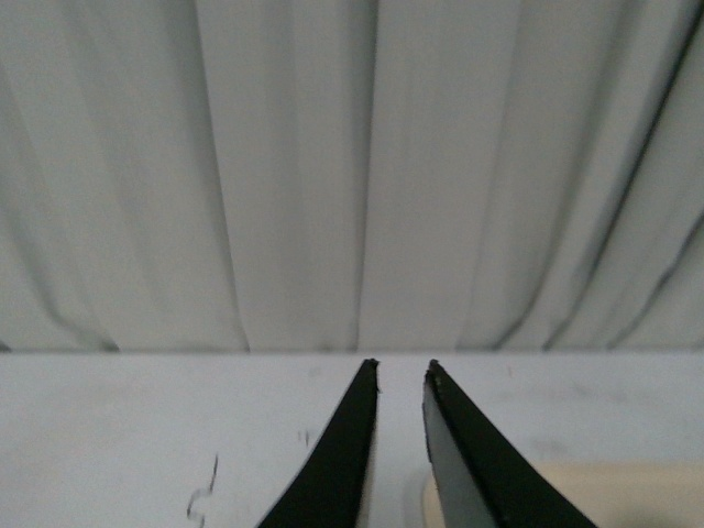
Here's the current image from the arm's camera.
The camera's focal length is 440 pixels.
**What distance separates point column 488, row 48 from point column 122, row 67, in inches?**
9.8 in

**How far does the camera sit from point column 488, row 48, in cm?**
29.0 cm

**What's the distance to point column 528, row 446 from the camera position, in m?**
0.382 m

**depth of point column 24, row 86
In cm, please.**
29.9 cm

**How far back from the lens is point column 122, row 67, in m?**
0.297 m

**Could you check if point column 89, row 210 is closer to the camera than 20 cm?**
Nope

